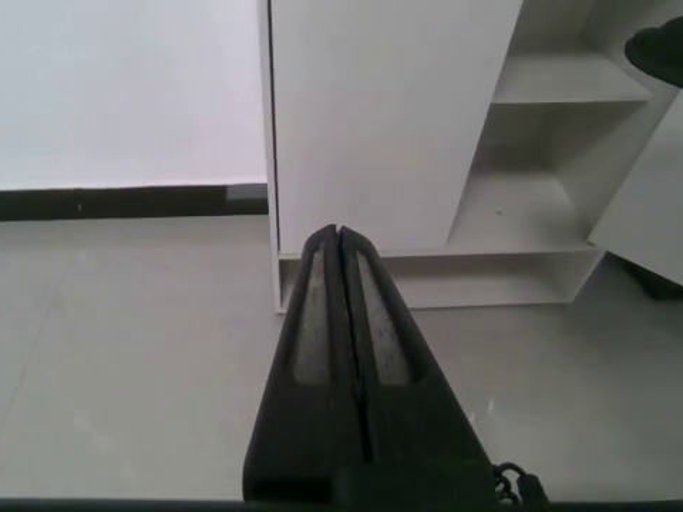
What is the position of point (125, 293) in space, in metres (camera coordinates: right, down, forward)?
(-0.335, 0.058, 0.686)

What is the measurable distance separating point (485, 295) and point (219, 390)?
42.1cm

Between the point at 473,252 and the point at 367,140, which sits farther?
the point at 473,252

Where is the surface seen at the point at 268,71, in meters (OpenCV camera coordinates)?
(-0.072, -0.177, 0.440)

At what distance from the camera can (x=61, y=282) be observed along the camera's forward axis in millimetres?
689

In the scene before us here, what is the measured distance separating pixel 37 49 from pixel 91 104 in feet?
0.318

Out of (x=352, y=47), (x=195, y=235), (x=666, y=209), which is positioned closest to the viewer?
(x=352, y=47)

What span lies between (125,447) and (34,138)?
50.0cm

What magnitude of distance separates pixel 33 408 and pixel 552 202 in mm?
769

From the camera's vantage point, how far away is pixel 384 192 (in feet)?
1.843

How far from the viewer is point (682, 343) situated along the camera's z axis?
713 millimetres

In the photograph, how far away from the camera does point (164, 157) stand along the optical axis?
0.744m

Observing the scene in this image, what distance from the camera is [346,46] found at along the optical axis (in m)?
0.438

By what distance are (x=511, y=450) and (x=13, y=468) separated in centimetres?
59.2

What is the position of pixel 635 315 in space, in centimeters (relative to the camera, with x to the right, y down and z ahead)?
(44.9, 9.1, 74.6)

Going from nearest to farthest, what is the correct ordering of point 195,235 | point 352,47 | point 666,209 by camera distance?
point 352,47 → point 666,209 → point 195,235

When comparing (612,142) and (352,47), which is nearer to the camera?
(352,47)

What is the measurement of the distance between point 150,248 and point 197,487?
40.4 centimetres

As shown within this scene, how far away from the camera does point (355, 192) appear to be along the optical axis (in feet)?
1.820

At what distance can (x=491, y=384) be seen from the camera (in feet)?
2.091

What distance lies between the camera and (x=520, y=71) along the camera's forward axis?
57.1 cm

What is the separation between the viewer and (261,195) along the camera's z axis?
814 millimetres
